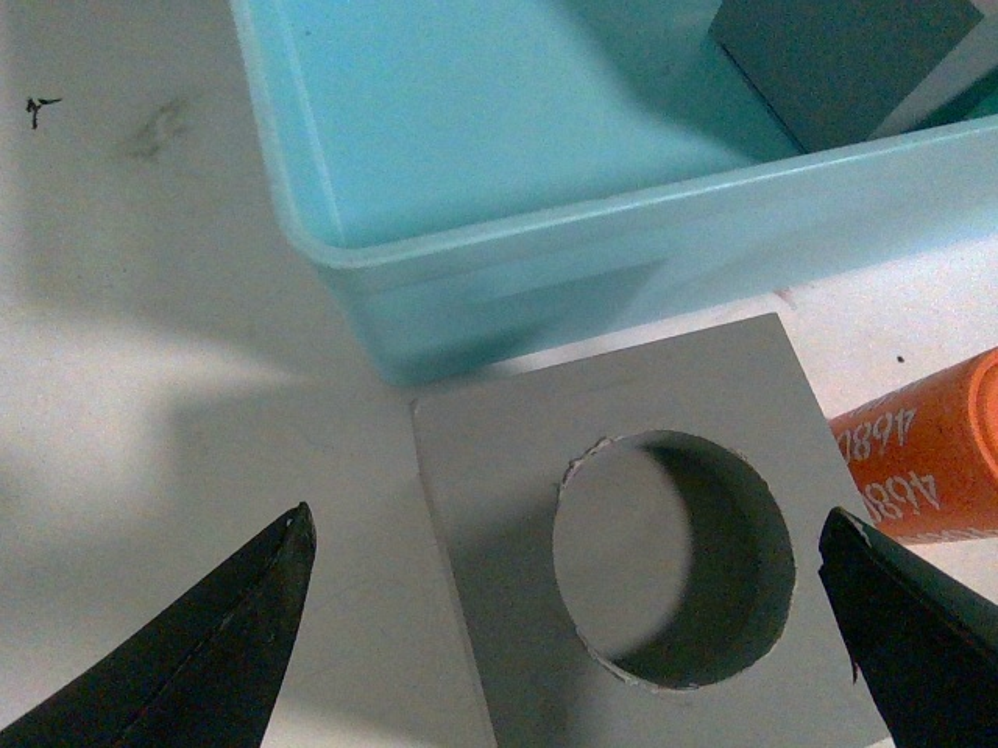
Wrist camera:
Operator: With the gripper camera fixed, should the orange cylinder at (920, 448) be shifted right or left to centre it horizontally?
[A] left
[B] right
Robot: [A] left
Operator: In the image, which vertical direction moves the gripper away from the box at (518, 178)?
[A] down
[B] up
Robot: [A] down
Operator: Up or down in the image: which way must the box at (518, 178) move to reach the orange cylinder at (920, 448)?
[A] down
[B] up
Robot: [A] down
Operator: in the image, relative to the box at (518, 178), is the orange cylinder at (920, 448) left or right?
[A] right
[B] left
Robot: [A] right
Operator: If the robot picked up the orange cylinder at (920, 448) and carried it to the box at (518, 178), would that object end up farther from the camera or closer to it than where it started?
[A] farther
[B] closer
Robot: [A] farther
